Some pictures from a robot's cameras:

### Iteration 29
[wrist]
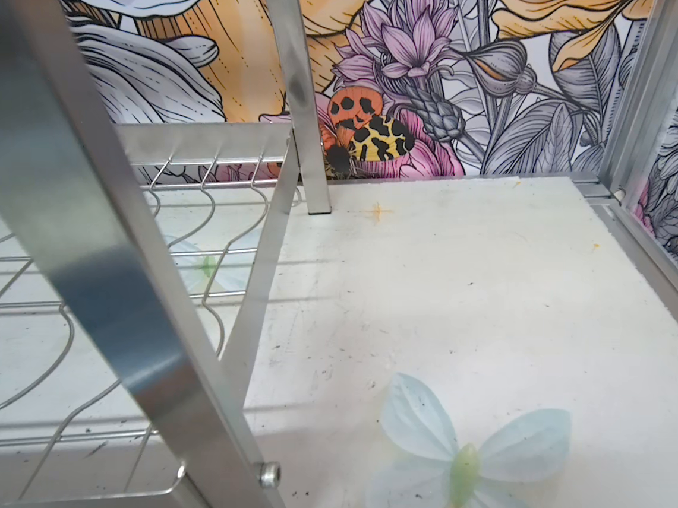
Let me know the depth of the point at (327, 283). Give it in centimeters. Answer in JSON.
{"value_cm": 30.3}
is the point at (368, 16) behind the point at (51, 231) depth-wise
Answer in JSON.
{"value": true}
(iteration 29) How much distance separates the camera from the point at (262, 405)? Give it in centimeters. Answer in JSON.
{"value_cm": 22.8}
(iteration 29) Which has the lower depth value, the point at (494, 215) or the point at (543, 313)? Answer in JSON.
{"value": "point at (543, 313)"}

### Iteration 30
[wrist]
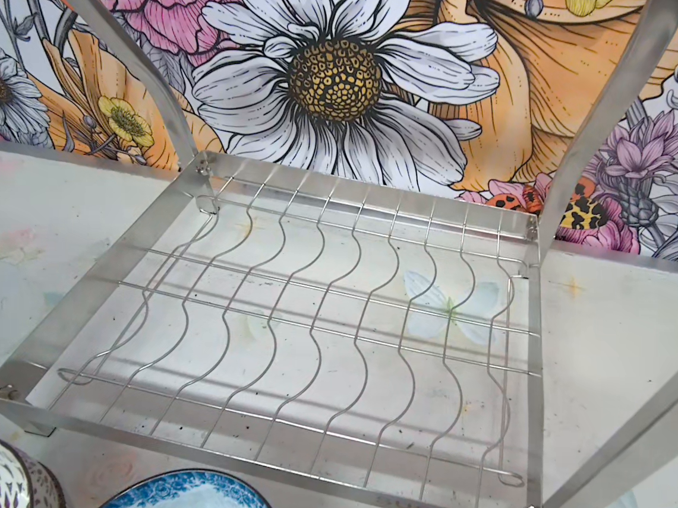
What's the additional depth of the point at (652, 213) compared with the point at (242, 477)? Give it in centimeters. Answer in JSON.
{"value_cm": 11.9}

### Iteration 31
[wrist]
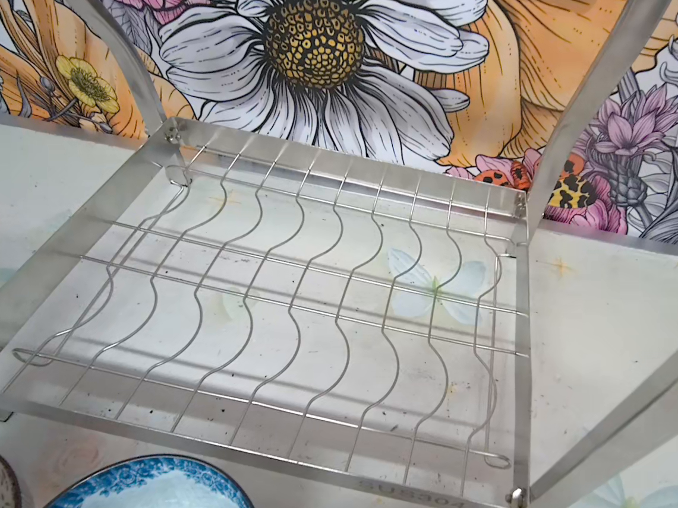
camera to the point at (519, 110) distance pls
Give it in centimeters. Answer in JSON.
{"value_cm": 41.2}
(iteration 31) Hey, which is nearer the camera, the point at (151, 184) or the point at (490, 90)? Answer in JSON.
{"value": "point at (490, 90)"}

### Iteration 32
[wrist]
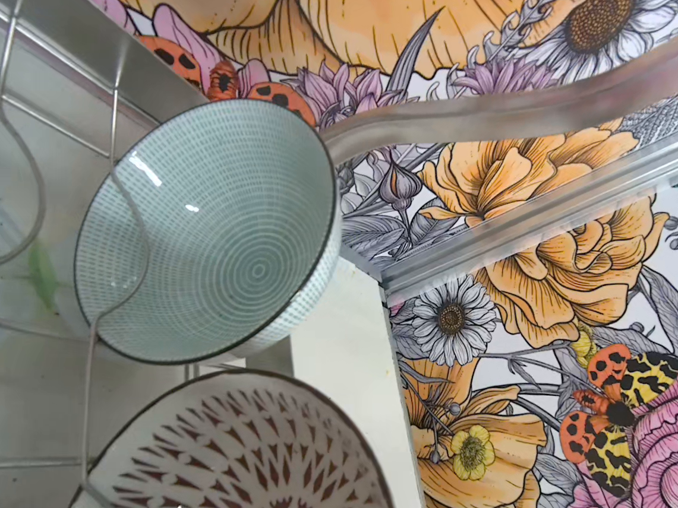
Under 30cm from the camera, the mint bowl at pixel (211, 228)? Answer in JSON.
{"value": true}
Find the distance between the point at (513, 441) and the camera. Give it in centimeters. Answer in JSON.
{"value_cm": 42.7}
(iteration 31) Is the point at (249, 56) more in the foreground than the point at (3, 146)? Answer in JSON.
{"value": true}
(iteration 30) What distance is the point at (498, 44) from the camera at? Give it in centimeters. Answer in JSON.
{"value_cm": 38.2}

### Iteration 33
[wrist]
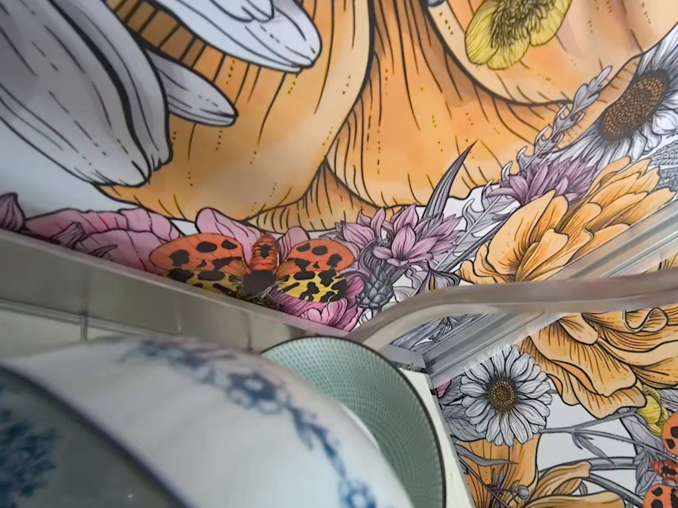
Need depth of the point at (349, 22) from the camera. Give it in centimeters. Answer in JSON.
{"value_cm": 19.7}
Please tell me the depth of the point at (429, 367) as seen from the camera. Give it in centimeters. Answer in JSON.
{"value_cm": 52.8}
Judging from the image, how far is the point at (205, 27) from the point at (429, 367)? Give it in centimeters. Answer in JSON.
{"value_cm": 44.7}

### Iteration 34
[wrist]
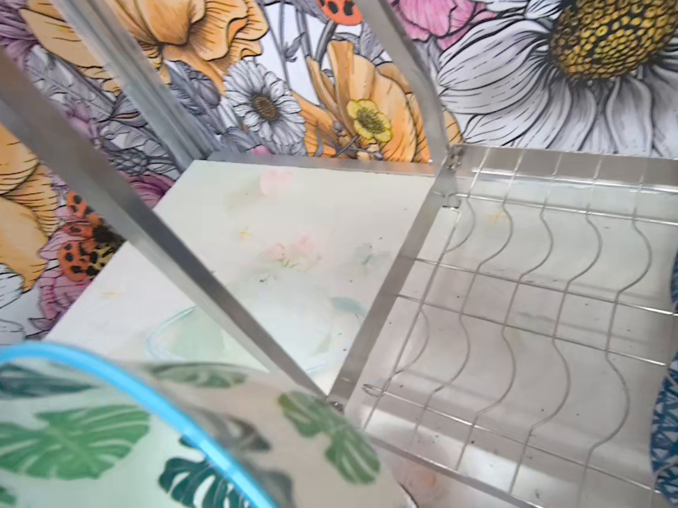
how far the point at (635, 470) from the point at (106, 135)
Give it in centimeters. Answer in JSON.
{"value_cm": 76.2}
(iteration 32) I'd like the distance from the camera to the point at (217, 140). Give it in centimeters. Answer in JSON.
{"value_cm": 20.2}
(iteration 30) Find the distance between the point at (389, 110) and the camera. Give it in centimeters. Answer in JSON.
{"value_cm": 46.0}
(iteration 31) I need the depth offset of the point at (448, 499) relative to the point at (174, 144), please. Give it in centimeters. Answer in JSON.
{"value_cm": -26.0}
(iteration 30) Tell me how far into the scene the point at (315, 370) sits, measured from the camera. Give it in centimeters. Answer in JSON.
{"value_cm": 36.0}
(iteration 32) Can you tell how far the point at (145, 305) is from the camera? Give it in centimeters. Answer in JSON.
{"value_cm": 18.3}
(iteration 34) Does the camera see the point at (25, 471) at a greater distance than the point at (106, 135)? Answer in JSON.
{"value": false}
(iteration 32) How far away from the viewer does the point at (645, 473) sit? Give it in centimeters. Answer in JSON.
{"value_cm": 34.0}
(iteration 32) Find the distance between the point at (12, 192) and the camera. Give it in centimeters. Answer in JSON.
{"value_cm": 21.2}
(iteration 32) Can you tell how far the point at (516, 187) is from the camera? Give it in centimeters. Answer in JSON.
{"value_cm": 46.5}
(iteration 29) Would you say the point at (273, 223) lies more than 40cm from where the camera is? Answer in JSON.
{"value": false}
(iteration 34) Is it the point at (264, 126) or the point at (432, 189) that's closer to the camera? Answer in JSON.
{"value": "point at (432, 189)"}
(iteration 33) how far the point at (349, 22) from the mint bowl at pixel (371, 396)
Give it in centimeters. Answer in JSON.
{"value_cm": 15.5}
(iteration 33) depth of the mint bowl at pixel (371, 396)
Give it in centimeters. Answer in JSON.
{"value_cm": 15.1}
